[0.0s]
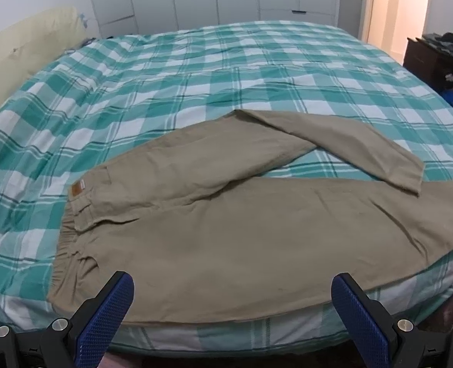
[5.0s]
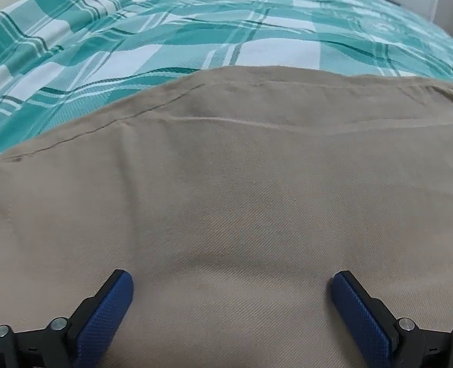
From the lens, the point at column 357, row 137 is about 13.6cm away.
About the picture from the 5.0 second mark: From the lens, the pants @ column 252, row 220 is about 10.9cm away.
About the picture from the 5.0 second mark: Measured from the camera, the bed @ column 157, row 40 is 25.6cm away.
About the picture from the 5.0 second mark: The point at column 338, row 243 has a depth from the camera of 9.9cm.
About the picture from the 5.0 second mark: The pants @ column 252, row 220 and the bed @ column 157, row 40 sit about 27.0cm from each other.
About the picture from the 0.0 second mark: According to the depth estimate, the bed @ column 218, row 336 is 26.8cm from the camera.
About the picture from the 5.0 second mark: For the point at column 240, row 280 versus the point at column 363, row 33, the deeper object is the point at column 363, row 33.
